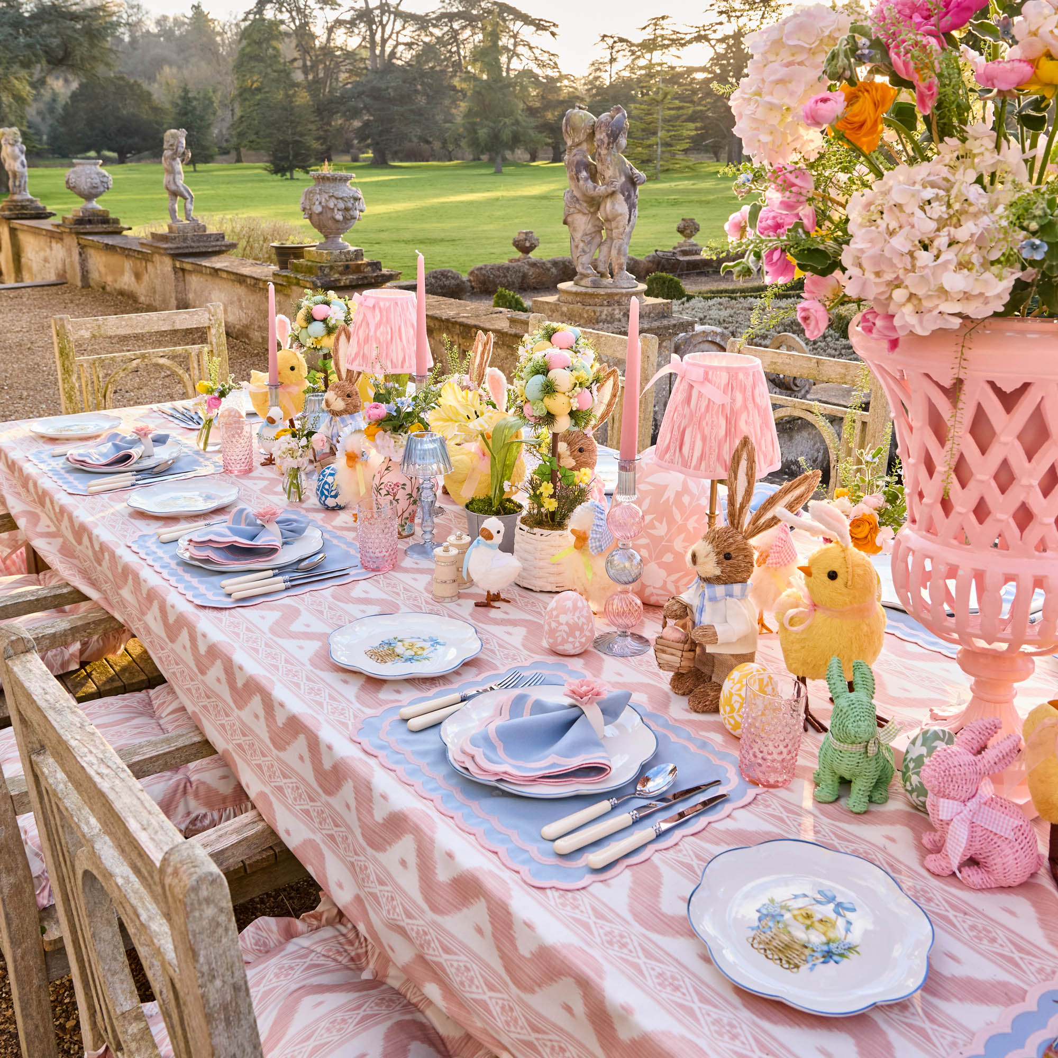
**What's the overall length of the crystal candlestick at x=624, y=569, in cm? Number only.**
26

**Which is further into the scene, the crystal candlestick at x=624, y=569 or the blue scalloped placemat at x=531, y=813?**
crystal candlestick

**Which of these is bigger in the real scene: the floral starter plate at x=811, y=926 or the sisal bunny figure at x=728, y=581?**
sisal bunny figure

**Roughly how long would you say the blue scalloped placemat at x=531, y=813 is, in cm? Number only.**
44

